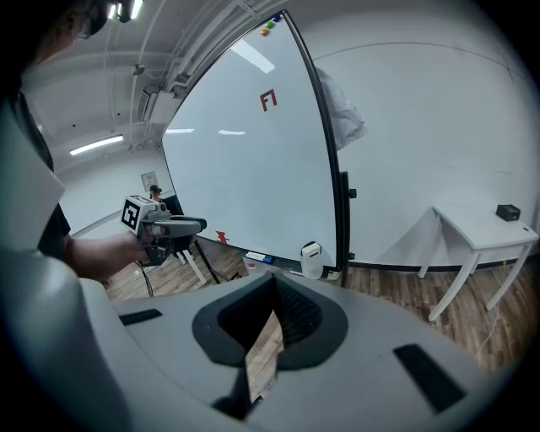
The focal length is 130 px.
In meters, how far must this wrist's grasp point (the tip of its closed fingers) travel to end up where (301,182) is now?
0.300

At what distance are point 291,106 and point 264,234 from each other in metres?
0.450

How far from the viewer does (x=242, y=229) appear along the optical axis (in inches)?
23.41

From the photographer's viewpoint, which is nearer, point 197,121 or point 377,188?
point 197,121

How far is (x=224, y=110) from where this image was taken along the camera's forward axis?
0.386m

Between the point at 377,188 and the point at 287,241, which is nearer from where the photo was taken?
the point at 287,241

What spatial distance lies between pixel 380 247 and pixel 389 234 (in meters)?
0.169

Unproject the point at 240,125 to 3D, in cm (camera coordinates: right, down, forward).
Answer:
(-10.8, -30.6, 38.2)

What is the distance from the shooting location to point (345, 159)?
0.861 meters

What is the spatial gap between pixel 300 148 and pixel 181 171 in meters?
0.825

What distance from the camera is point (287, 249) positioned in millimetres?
485

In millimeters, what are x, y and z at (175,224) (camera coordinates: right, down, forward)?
(-192, 21, 221)

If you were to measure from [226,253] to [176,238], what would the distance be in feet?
6.867

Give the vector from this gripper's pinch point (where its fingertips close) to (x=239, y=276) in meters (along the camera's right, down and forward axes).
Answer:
(-0.424, 0.786, 1.467)

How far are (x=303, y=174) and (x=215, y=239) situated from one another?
2.371 ft

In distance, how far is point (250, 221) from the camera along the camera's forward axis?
21.23 inches

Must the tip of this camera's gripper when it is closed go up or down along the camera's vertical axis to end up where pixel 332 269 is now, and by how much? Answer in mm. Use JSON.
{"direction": "down", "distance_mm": 145}

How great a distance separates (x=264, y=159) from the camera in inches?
15.27

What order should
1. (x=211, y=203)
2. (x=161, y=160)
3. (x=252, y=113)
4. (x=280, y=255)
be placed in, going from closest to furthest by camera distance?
(x=252, y=113) < (x=280, y=255) < (x=211, y=203) < (x=161, y=160)

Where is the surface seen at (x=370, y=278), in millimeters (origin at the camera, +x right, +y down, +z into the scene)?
(1046, 679, 1055)

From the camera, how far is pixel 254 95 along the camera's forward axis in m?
0.312

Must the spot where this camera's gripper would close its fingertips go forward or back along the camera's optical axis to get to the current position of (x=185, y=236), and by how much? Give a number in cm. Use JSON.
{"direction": "forward", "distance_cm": 16.7}

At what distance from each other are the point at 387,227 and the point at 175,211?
8.719ft

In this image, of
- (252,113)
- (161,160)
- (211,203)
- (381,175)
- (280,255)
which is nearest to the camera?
(252,113)

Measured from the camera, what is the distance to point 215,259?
6.797 ft

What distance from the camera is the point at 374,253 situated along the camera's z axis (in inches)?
42.11

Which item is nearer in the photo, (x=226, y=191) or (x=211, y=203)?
(x=226, y=191)
